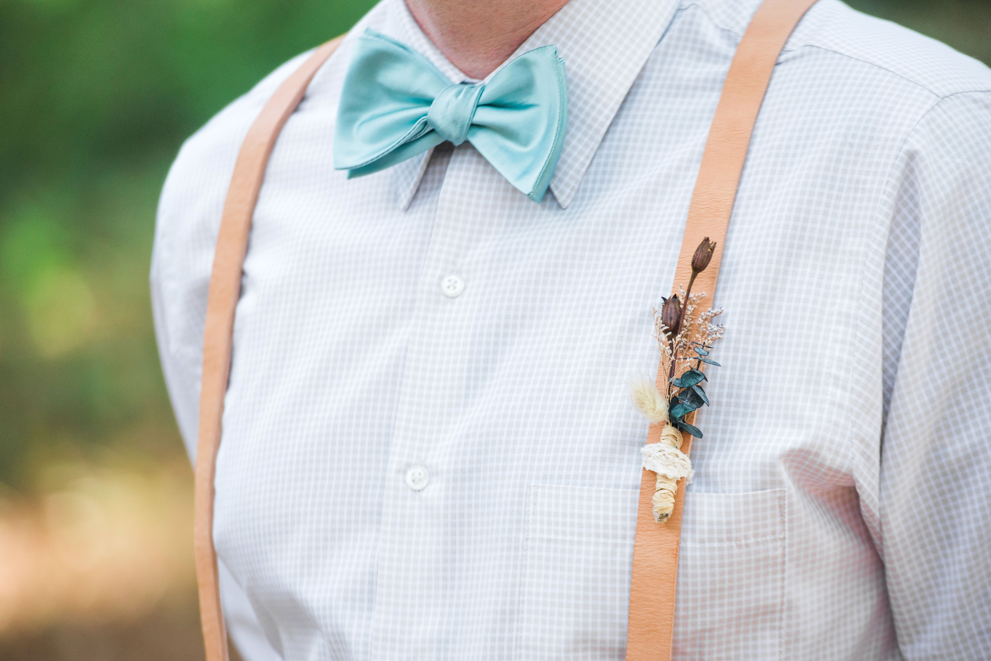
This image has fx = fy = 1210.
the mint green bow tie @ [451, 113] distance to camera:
24.5 inches
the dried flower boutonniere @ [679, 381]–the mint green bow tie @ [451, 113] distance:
7.4 inches
